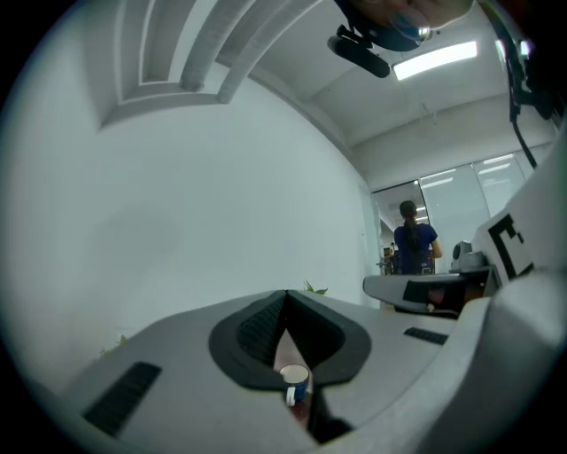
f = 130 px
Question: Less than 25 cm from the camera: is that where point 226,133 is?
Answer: nope

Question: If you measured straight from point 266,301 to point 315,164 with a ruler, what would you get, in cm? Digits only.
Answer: 115.1

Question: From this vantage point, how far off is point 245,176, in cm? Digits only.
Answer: 58.8

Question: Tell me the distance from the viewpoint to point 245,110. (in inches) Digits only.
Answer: 25.1

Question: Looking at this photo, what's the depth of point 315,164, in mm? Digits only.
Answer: 1046

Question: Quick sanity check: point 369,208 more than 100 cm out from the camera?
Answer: yep

